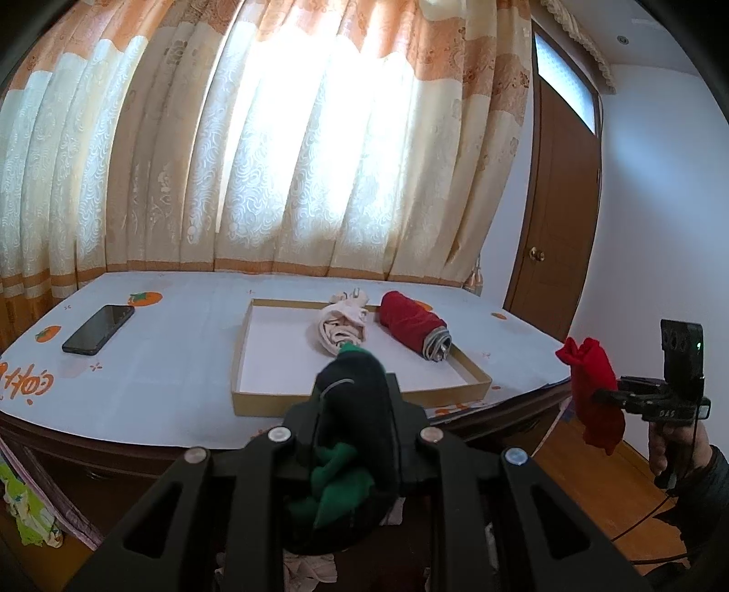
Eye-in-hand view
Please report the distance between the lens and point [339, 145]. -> 61.6 centimeters
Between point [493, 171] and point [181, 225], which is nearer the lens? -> Point [181, 225]
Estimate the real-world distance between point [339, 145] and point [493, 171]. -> 52.1 centimeters
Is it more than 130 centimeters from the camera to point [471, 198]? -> Nope
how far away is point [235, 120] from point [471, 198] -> 73.3 centimeters
